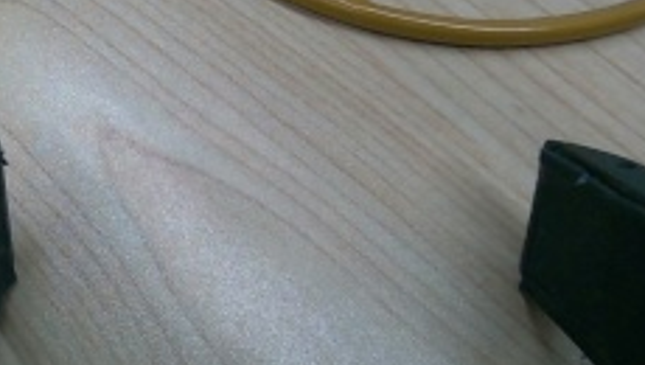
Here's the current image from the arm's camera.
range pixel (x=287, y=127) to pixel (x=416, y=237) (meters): 0.030
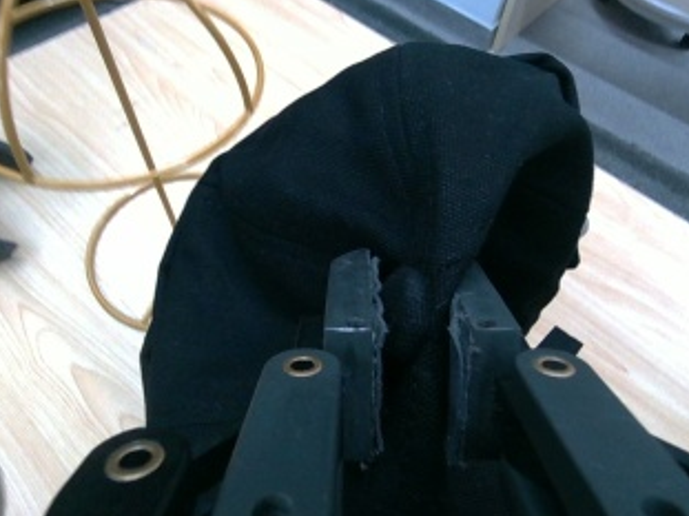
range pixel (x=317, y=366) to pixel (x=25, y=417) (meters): 0.358
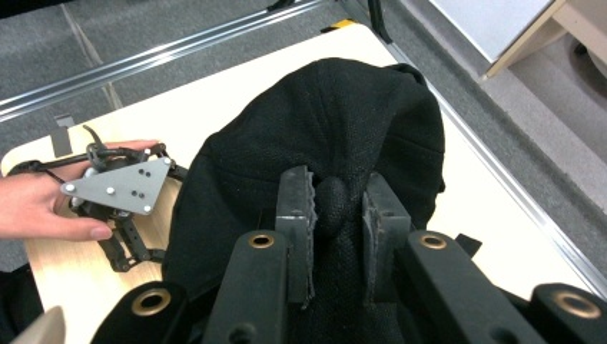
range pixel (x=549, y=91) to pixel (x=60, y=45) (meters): 2.067
